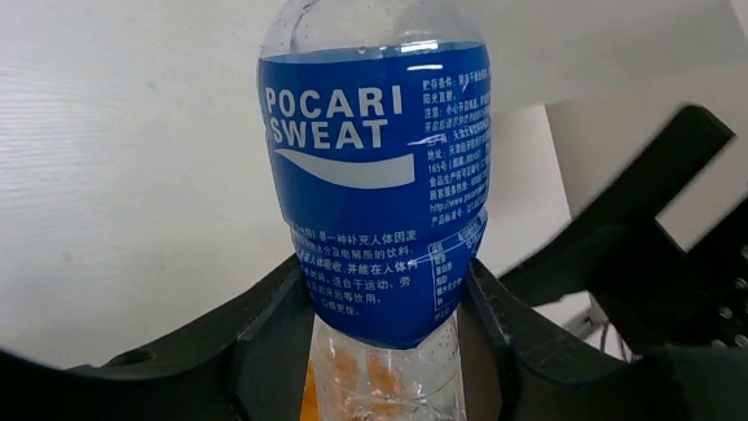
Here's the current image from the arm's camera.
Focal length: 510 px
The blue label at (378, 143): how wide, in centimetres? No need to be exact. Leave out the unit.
5

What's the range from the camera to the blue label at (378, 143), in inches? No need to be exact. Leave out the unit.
4

